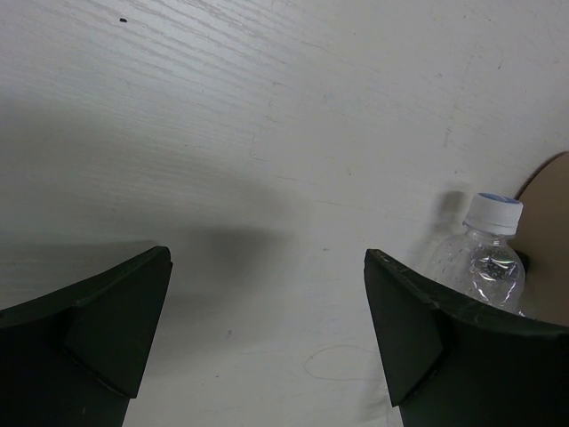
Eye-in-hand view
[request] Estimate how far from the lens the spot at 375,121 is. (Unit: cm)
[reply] 19.6cm
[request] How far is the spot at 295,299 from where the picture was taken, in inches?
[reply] 8.5in
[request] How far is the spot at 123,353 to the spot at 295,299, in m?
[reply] 0.125m
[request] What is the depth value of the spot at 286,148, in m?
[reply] 0.175m
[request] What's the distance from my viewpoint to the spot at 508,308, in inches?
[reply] 9.2in
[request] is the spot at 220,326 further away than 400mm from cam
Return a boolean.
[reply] false
